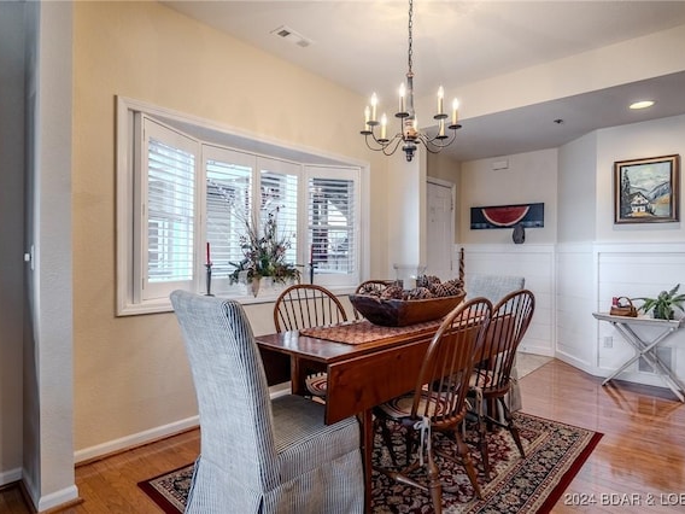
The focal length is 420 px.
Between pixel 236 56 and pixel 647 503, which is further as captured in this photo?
pixel 236 56

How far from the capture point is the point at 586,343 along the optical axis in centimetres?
426

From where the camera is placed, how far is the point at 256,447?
4.70 ft

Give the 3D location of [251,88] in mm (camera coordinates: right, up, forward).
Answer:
(-691, 1279, 3214)

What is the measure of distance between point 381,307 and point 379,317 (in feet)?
0.28

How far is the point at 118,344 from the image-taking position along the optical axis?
8.18 feet

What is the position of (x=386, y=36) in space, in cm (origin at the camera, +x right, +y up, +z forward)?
(32, 157, 300)

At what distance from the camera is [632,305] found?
148 inches

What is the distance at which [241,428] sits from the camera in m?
1.47

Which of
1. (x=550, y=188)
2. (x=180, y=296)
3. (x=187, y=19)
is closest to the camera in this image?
(x=180, y=296)

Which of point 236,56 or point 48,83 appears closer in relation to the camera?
point 48,83

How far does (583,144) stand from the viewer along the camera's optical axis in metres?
4.37

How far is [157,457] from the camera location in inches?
96.9

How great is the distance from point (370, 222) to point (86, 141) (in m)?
2.54

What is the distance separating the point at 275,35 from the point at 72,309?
2243 millimetres

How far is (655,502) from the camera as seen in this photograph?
1.98 m

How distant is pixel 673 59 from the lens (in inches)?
111

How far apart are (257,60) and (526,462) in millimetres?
3273

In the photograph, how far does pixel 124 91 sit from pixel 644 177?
14.1 ft

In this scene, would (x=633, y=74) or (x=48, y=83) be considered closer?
(x=48, y=83)

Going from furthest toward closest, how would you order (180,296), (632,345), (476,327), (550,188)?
(550,188) → (632,345) → (476,327) → (180,296)

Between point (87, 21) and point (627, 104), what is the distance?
12.7 feet

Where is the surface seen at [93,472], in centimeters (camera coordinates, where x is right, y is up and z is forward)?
(-133, -115, 227)
